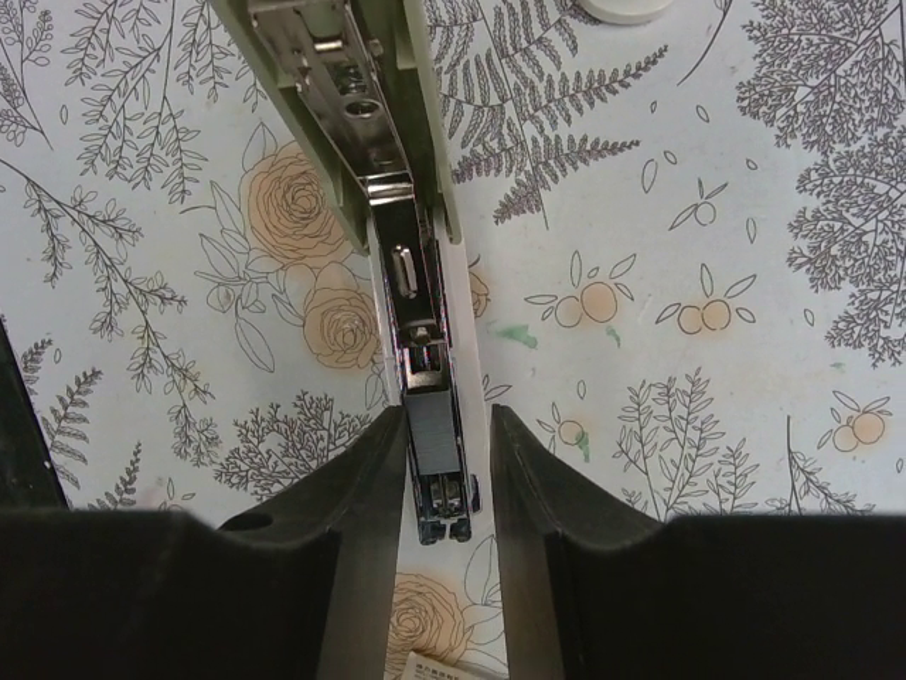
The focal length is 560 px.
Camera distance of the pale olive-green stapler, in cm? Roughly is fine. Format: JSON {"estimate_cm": 9}
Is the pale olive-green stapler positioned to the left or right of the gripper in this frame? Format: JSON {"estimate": "left"}
